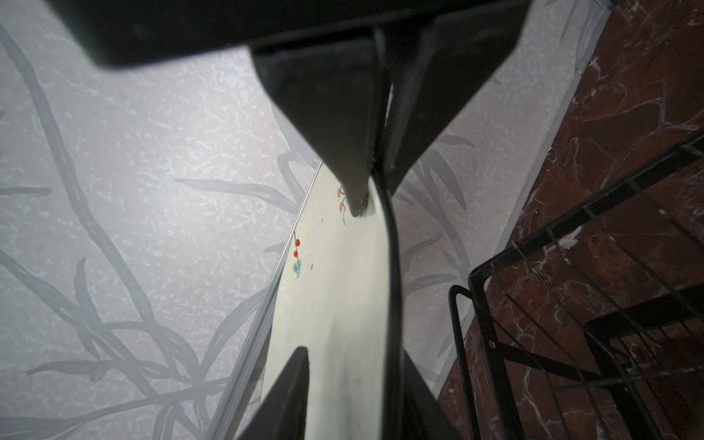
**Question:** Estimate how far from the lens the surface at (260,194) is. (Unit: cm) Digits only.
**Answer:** 42.1

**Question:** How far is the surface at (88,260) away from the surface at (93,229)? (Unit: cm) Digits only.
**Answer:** 4.7

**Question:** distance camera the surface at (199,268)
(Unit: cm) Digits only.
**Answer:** 41.6

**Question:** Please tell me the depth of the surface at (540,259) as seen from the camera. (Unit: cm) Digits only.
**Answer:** 41.9

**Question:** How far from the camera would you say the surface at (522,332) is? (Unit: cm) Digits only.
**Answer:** 40.3

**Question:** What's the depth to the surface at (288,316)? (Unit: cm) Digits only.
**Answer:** 20.3

